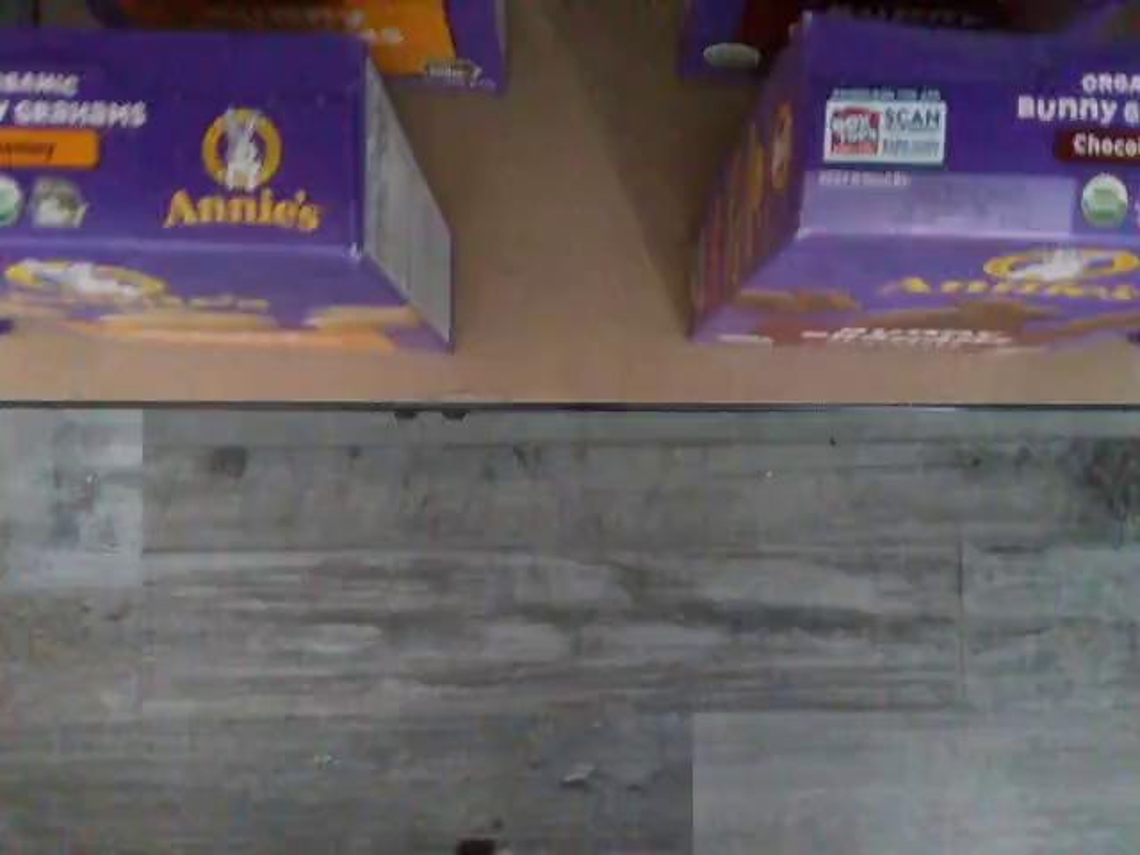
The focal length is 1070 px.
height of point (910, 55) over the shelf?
202 millimetres
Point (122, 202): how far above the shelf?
201 millimetres
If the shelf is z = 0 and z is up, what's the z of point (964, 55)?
202 millimetres
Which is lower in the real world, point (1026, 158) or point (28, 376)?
point (28, 376)
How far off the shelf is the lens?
425 millimetres
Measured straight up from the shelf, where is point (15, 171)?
200 millimetres
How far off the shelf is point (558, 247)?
0 millimetres
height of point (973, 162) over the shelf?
203 millimetres
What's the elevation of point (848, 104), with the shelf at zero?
203 millimetres
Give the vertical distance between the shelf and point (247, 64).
200 millimetres
